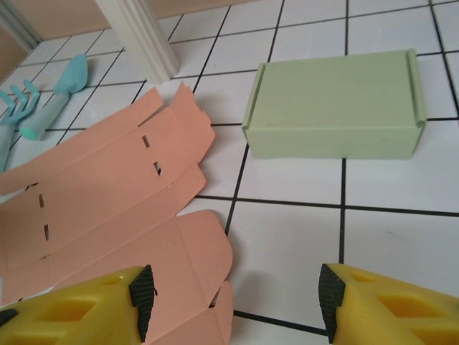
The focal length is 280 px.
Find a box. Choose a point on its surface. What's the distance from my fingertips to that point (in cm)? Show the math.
Where the fingertips would meet: pixel (235, 280), depth: about 9.3 cm
Box: pixel (354, 106), depth: about 25.1 cm
Ahead = object depth - fingertip depth = 25.1 - 9.3 = 15.8 cm
Right of the fingertips: about 10.9 cm
Down from the fingertips: about -9.6 cm
Distance = sqrt(ahead^2 + right^2 + down^2) = sqrt(15.8^2 + 10.9^2 + (-9.6)^2) = 21.5 cm
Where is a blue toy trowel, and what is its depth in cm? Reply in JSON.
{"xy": [72, 82], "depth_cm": 49.8}
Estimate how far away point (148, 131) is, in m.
0.360
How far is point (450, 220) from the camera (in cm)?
21.4
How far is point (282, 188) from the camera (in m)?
0.271
